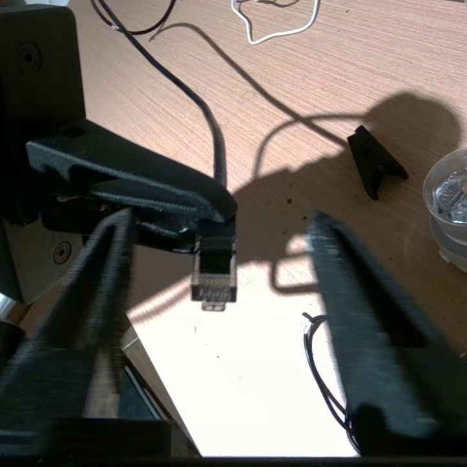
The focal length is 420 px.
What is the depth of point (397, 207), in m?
0.322
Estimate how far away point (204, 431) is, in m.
0.372
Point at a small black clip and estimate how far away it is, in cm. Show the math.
Position in the image: (377, 164)
Endpoints: (358, 170), (386, 150)
Size in pixels = sqrt((386 - 358)^2 + (170 - 150)^2) = 34 px
True size: about 2.5 cm
Distance from the camera = focal length * true size / size in pixels = 420 * 2.5 / 34 = 30.9 cm
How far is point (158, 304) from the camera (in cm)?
46.4
